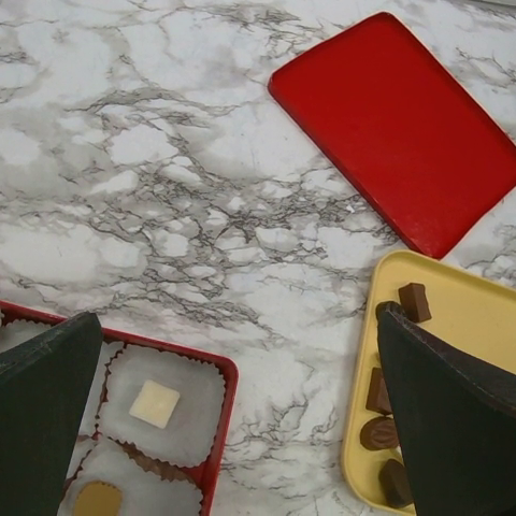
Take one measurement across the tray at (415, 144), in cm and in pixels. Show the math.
Actual size ≈ 25.2 cm
Edges: (322, 42), (481, 216)
Apparent size = √((481 - 322)² + (216 - 42)²) = 236 px
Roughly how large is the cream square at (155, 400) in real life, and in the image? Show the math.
Actual size ≈ 2.7 cm
Edges: (146, 422), (162, 386)
Apparent size = √((162 - 146)² + (422 - 386)²) = 39 px
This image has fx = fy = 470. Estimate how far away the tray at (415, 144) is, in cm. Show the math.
Depth = focal length · actual size / apparent size = 470 · 25.2 / 236 = 50.2 cm
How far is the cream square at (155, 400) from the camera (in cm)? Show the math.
Depth = focal length · actual size / apparent size = 470 · 2.7 / 39 = 32.5 cm
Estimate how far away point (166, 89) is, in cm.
43.9
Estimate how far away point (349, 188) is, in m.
0.456
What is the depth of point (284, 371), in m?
0.380
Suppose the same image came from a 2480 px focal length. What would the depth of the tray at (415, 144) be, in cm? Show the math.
Depth = focal length · actual size / apparent size = 2480 · 25.2 / 236 = 264.8 cm
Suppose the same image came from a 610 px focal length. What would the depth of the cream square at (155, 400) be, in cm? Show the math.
Depth = focal length · actual size / apparent size = 610 · 2.7 / 39 = 42.2 cm
